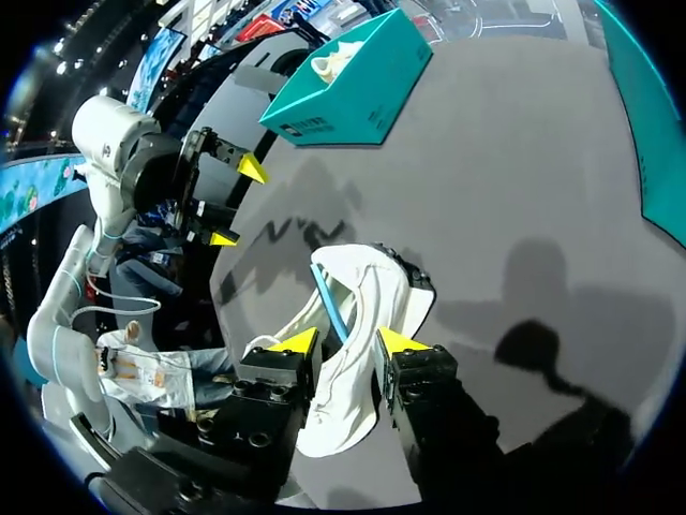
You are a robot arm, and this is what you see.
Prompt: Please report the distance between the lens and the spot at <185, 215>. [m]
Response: 0.241

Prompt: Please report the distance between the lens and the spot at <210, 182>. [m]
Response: 2.088

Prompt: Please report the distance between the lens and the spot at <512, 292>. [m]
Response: 0.172

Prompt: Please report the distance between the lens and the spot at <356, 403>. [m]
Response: 0.188

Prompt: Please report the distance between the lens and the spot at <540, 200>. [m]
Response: 0.170

